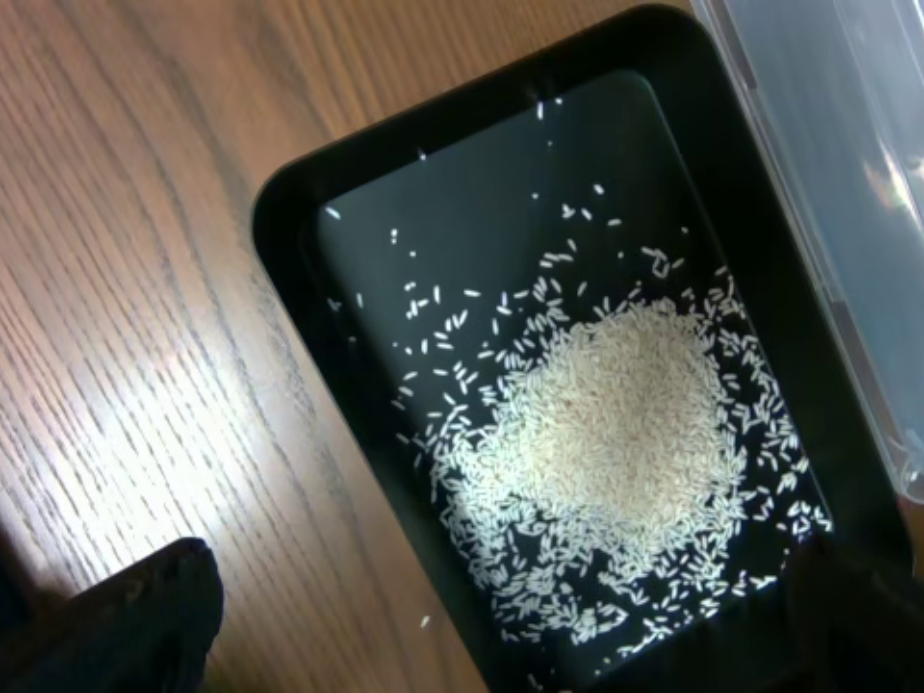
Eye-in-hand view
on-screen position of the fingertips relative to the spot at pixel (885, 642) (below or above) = above
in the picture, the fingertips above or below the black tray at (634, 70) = below
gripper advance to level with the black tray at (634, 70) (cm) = 22
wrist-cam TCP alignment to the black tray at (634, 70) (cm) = right 6, up 6
